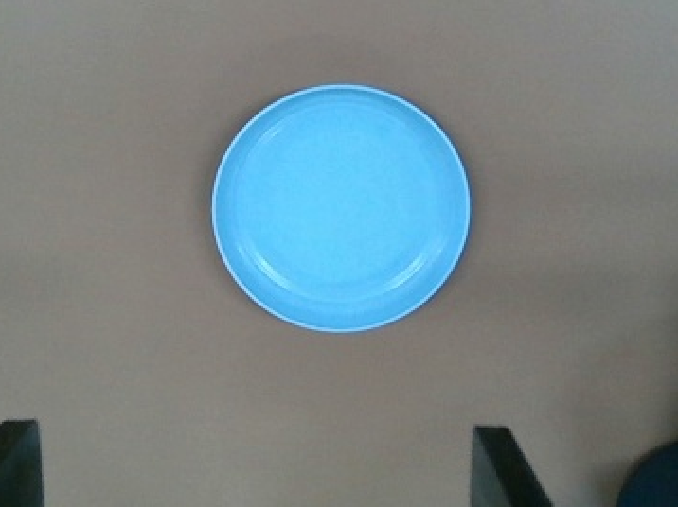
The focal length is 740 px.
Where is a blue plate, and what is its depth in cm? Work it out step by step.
Position in the image: (341, 193)
Edge pixels: (213, 208), (468, 208)
Apparent size = 468 - 213 = 255 px
Physical size ~ 19.9 cm
Depth = focal length * physical size / apparent size = 740 * 19.9 / 255 = 57.7 cm
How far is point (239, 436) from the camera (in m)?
0.64
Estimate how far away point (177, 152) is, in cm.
58.2
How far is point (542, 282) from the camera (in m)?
0.61
